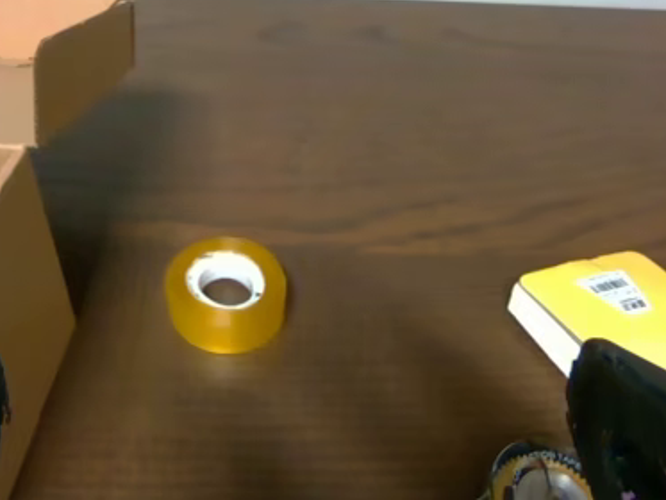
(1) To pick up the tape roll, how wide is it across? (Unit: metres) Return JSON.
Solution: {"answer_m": 0.053}
